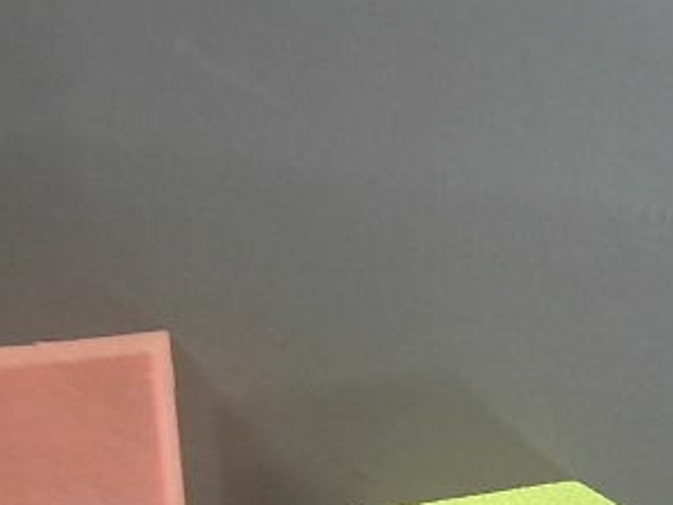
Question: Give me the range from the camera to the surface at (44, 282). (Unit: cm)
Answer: 26.9 cm.

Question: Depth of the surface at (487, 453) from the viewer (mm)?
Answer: 279 mm.

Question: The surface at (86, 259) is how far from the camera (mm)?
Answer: 270 mm.

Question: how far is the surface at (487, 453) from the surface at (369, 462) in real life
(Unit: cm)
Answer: 3.2 cm.

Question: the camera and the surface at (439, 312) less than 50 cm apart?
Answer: Yes.

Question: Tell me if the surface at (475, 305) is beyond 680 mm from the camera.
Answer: No.

